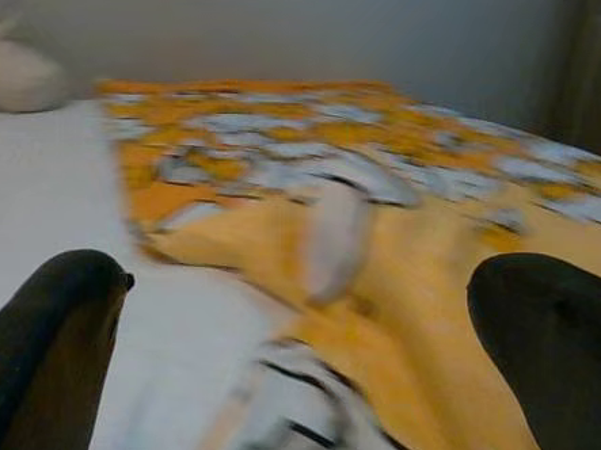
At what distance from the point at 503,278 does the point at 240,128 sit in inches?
37.67

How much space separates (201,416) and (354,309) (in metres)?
0.142

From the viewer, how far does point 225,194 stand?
0.686 meters

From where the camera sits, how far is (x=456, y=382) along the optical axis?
0.350 metres

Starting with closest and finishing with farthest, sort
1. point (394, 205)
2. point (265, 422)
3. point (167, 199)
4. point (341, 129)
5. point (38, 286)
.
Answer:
point (38, 286) < point (265, 422) < point (394, 205) < point (167, 199) < point (341, 129)

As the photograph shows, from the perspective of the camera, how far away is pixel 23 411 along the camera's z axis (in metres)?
0.060

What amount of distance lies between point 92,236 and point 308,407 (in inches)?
13.84

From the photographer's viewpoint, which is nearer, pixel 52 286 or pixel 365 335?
pixel 52 286

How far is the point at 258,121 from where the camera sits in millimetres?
1075

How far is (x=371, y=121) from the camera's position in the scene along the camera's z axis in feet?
3.589

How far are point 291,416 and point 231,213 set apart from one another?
25.9 centimetres

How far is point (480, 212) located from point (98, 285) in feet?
2.018

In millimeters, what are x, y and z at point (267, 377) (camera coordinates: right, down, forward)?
(-23, 105, 377)

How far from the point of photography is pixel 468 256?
1.365 feet

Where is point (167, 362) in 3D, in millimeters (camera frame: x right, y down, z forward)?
(-99, 103, 404)

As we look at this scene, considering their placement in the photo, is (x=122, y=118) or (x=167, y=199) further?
(x=122, y=118)

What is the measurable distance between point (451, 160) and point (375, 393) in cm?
55.6

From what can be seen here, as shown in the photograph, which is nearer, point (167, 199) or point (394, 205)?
point (394, 205)

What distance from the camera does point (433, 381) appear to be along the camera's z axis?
359mm

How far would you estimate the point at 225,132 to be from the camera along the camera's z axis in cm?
98.4

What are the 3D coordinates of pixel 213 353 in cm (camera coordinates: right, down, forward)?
(-6.7, 9.8, 41.5)

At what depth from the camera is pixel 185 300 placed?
0.479 metres

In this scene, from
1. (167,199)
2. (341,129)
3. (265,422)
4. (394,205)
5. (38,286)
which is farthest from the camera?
(341,129)
